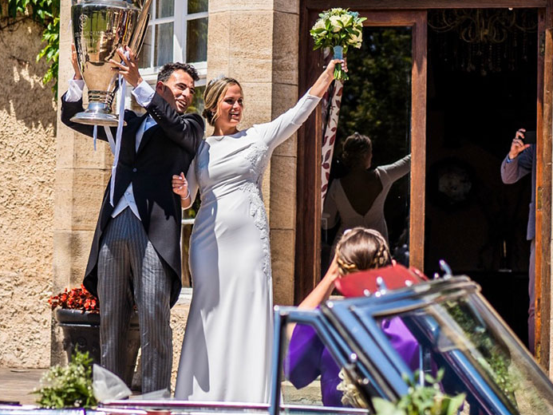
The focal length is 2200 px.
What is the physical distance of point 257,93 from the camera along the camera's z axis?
14.1m

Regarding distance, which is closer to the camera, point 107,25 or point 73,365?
point 73,365

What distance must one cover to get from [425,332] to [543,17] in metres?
8.67

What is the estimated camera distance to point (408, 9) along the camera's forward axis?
14.6 metres

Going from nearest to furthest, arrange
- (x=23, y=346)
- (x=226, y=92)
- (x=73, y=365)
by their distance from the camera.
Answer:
(x=73, y=365) < (x=226, y=92) < (x=23, y=346)

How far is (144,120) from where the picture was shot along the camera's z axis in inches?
453

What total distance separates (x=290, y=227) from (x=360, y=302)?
9.02m

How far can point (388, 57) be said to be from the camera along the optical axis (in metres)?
22.9

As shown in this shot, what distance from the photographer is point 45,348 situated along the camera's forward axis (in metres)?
18.1

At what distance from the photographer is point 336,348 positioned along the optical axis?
16.8 ft

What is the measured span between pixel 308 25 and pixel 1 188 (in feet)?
15.0

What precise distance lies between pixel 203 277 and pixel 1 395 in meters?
3.38

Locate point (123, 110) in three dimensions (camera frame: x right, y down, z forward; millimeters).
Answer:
(-784, -496, 11284)

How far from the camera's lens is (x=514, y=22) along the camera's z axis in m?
17.0

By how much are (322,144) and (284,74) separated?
71 cm

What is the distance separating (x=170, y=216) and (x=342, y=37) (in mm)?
1439

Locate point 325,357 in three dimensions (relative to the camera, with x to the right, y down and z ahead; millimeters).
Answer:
(158, 485, 7150)

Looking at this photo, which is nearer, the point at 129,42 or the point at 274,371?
the point at 274,371

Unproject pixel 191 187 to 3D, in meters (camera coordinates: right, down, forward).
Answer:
(-0.44, -0.11, 11.50)

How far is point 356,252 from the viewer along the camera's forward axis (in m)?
7.02

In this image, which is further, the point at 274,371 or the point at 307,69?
the point at 307,69

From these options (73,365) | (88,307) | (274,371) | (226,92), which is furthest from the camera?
(88,307)

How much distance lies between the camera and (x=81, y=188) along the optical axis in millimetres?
16177
